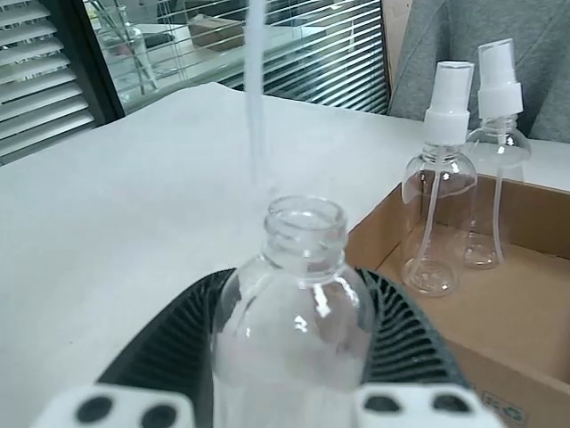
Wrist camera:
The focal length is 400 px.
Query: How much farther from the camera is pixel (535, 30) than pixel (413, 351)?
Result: The gap is 296mm.
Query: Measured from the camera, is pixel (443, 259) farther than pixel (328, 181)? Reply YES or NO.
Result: NO.
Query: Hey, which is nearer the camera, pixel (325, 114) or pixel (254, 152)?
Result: Pixel (254, 152), by the look of it.
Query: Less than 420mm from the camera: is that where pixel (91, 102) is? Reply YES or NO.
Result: NO.
